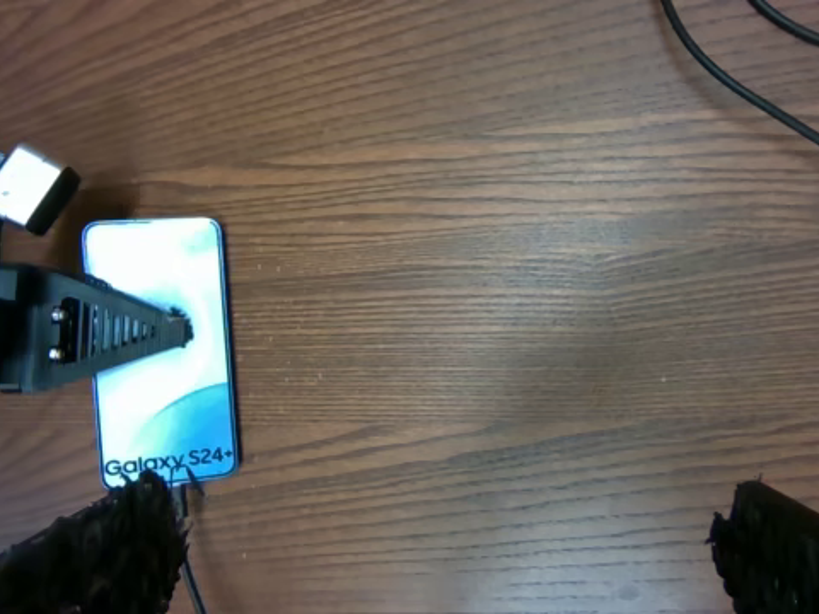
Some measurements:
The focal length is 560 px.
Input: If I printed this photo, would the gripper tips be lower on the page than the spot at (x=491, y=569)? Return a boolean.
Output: false
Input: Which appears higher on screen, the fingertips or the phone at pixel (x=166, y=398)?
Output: the phone at pixel (x=166, y=398)
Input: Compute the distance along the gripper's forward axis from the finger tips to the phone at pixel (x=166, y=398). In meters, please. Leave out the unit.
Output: 0.211
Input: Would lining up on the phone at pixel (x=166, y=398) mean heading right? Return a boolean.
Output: false
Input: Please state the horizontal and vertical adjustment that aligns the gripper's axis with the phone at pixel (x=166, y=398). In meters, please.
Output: 0.183 to the left, 0.122 down
